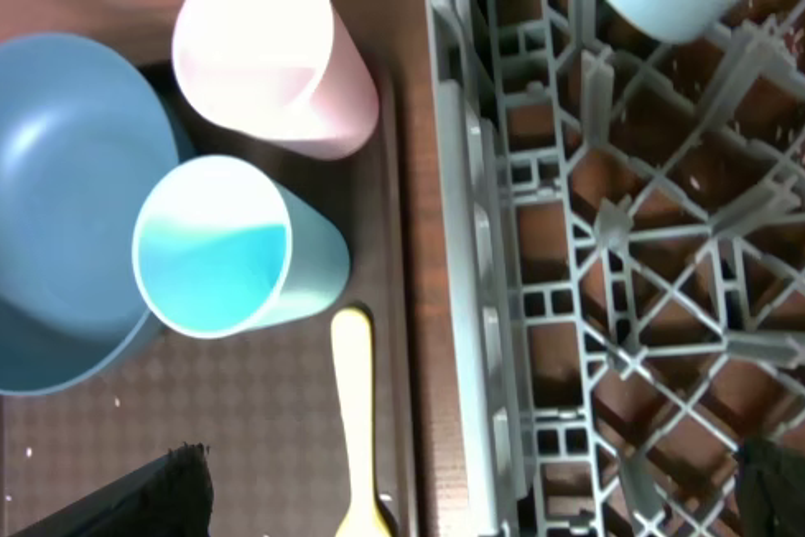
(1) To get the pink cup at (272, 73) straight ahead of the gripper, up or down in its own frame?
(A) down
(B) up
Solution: B
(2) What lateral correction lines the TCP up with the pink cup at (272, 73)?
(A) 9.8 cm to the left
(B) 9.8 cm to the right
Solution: A
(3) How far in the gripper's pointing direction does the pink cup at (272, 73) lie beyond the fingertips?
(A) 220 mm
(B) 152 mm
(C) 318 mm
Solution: A
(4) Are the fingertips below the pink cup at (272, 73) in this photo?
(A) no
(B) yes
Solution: B
